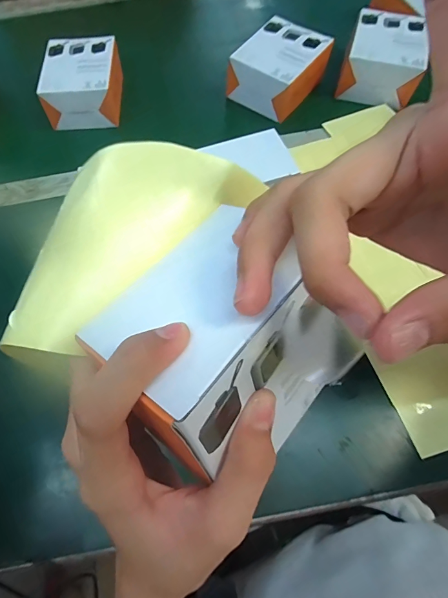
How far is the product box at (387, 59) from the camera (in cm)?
53.3
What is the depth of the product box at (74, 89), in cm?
54.6
